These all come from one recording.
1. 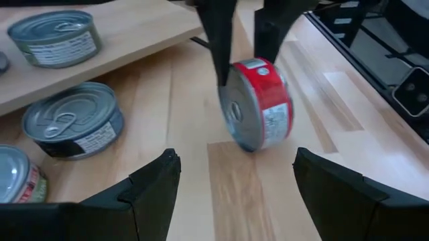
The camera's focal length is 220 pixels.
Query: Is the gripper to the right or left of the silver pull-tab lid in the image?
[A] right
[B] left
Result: A
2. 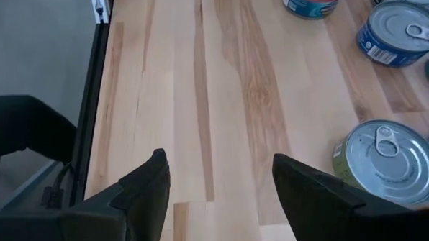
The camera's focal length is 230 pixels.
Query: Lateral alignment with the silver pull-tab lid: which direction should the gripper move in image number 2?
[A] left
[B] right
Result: B
